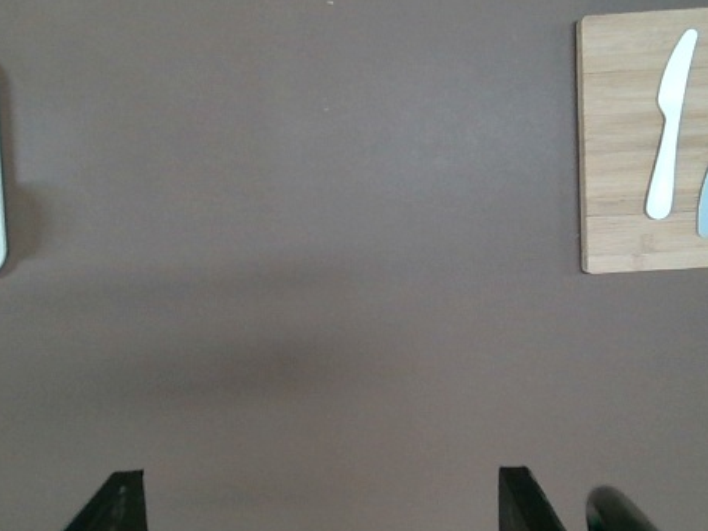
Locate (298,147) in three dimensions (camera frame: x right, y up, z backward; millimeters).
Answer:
(-53, 113, -576)

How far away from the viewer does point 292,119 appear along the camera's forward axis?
573mm

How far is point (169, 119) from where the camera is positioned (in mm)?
576

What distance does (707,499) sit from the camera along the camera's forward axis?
607 millimetres

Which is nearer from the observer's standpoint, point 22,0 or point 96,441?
point 22,0

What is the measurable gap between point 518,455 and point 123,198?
470 millimetres

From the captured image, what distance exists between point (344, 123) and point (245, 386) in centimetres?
27.8

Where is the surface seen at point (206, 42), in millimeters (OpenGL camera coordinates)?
(-139, 212, -566)

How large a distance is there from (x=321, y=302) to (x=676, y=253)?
345 millimetres

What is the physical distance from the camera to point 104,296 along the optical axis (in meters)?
0.599

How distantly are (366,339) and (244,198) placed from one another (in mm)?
183

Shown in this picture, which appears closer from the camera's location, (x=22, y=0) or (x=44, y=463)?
(x=22, y=0)

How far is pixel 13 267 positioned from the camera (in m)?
0.598

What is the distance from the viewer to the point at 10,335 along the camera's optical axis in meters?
0.607

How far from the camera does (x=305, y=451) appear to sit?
0.612 metres

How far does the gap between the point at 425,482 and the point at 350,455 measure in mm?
81

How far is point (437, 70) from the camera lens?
0.563 meters

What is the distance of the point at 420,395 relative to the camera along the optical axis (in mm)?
602

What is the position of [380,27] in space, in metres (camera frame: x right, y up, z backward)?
(0.025, 0.224, -0.560)

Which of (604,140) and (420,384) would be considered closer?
(604,140)

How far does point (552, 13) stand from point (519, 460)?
439 mm
